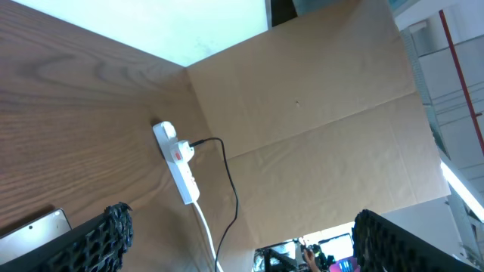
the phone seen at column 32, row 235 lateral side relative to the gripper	Left
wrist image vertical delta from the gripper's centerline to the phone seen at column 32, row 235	Down by 5.1in
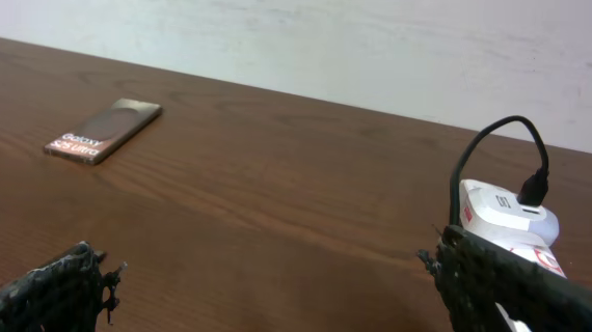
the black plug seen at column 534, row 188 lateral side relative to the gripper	Right
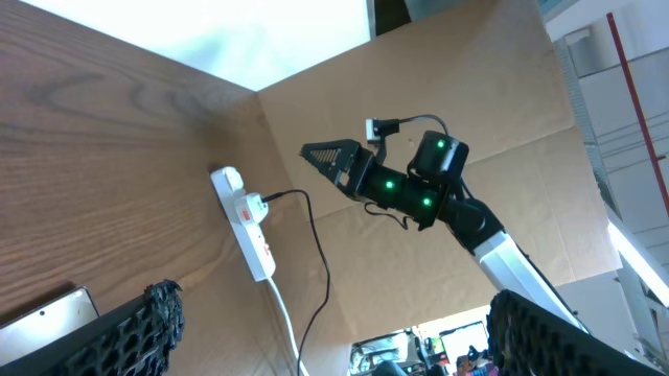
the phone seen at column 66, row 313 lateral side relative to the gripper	Left
